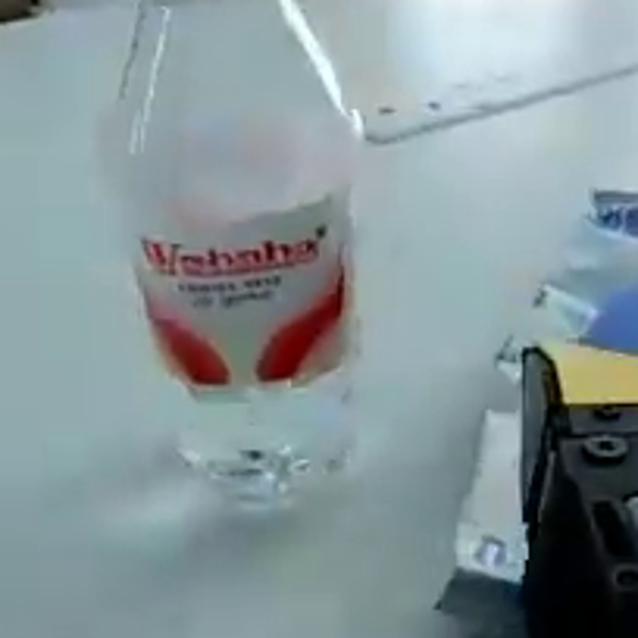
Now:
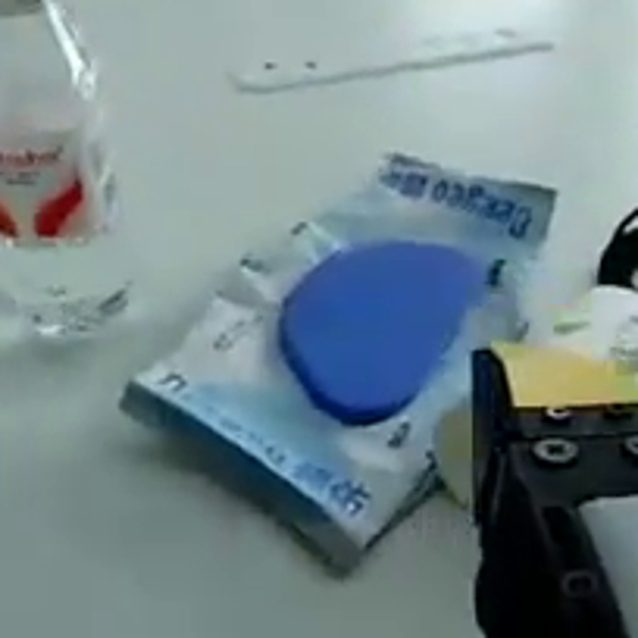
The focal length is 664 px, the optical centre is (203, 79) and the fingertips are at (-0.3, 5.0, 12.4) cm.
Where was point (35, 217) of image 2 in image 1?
[263, 351]
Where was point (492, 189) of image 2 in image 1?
out of view
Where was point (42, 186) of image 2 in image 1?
[282, 299]
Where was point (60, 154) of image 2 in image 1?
[321, 241]
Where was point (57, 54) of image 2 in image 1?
[299, 62]
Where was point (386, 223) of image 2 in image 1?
[627, 272]
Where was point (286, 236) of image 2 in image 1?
[530, 310]
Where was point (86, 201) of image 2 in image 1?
[342, 315]
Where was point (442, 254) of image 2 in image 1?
out of view
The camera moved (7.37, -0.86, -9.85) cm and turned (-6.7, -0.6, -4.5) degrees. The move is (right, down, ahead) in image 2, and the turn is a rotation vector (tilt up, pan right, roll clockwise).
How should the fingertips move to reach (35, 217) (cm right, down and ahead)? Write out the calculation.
In image 1: (263, 351)
Lens distortion: large, but it has little effect on this depth
Without the rotation = (263, 351) rotated by (6.7, 0.6, 4.5) degrees = (250, 268)
Disparity in x = 250 - 35 = 215 px
Pixels from centre = 250 - 203 = 47 px
Depth = (focal length * move right - pixels from centre * move ahead) / disparity = (664 * 7.37 - 47 * (-9.85)) / 215 = (4893.68 - (-462.95)) / 215 = 5356.63 / 215 = 24.9 cm
Right of the camera ~ -6.5 cm
Down from the camera ~ 5.4 cm
From the fingertips = (right, down, depth) - fingertips = (-6.5, 5.4, 24.9) - (-0.3, 5.0, 12.4) = (-6.2, 0.4, 12.5) cm
If I closed now, would that point be between the fingertips? no
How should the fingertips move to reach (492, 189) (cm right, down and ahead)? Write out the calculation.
In image 1: out of view, so can't triangulate
Depth ~ 32.0 cm
Right of the camera ~ 15.1 cm
Down from the camera ~ 5.7 cm
From the fingertips = (right, down, depth) - fingertips = (15.1, 5.7, 32.0) - (-0.3, 5.0, 12.4) = (15.4, 0.7, 19.6) cm
If I closed now, would that point be between the fingertips? no
